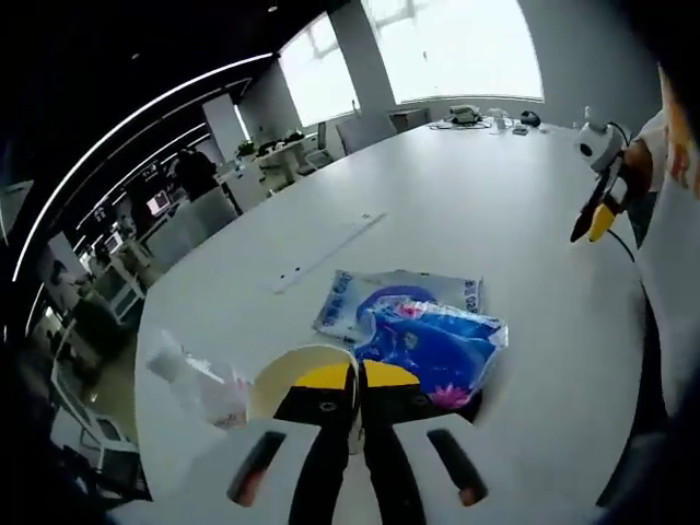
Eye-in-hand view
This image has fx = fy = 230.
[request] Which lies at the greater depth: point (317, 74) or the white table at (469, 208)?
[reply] point (317, 74)
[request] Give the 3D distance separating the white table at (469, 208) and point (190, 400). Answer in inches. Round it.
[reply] roughly 21in
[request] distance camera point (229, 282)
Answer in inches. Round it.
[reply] roughly 19in
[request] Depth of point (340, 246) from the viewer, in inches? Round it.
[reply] roughly 18in
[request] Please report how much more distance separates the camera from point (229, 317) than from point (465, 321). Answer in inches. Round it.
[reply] roughly 6in
